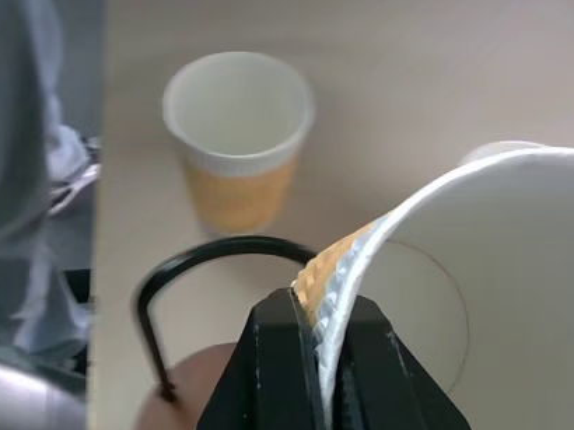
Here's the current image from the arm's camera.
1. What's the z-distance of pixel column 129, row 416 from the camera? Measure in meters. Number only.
0.262
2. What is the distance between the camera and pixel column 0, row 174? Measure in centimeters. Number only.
63.1
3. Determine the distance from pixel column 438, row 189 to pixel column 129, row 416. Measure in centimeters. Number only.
23.2
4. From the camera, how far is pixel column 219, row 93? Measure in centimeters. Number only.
30.6
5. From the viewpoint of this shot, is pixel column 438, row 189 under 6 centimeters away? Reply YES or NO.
NO.
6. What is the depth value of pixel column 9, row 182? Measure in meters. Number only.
0.649
